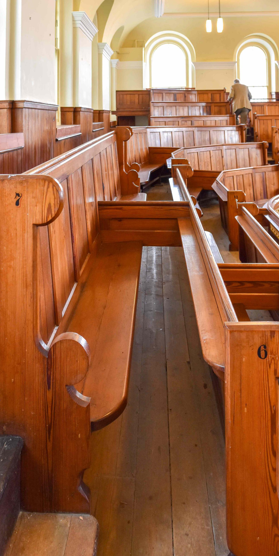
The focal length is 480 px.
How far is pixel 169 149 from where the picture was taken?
7.48 metres

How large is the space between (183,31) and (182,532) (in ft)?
54.8

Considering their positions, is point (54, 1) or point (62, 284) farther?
point (54, 1)

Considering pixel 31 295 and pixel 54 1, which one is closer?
pixel 31 295

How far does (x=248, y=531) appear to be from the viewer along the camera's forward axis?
1146 millimetres

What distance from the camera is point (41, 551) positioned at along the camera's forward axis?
1211mm

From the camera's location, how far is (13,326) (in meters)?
1.28

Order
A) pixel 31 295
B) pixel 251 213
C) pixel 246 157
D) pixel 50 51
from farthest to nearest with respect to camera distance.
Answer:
pixel 246 157 > pixel 50 51 > pixel 251 213 > pixel 31 295

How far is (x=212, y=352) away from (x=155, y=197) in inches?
200

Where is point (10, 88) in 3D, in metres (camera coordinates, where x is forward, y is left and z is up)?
(4.90, 1.29, 1.89)

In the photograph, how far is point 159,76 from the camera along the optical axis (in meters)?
16.4

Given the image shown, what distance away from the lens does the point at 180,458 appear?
1761 mm

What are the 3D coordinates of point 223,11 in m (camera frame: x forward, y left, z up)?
(14.97, -2.56, 8.07)

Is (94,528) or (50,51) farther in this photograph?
(50,51)

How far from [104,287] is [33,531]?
3.73 feet

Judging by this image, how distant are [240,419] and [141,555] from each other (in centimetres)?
55

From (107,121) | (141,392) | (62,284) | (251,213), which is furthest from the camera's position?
(107,121)

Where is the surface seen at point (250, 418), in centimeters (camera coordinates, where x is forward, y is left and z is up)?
(112, -26, -33)

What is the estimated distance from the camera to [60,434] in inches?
51.0

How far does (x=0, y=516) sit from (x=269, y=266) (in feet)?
5.62

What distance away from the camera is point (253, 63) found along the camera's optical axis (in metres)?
16.3

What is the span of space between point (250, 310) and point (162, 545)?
83.3 inches

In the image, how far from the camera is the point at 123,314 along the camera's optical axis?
1940 mm
